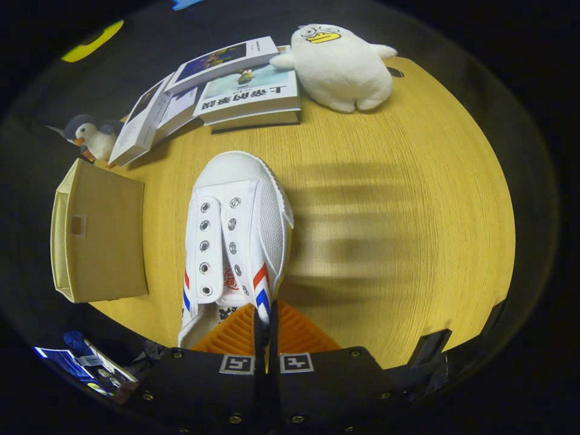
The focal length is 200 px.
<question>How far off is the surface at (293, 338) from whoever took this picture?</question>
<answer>Roughly 84 mm from the viewpoint.</answer>
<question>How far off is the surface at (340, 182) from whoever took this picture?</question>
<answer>Roughly 251 mm from the viewpoint.</answer>
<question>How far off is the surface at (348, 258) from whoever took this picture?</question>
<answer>Roughly 231 mm from the viewpoint.</answer>
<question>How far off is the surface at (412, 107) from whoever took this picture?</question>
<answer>Roughly 252 mm from the viewpoint.</answer>
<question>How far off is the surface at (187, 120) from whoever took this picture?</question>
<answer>Roughly 289 mm from the viewpoint.</answer>
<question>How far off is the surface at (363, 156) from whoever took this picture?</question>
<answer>Roughly 252 mm from the viewpoint.</answer>
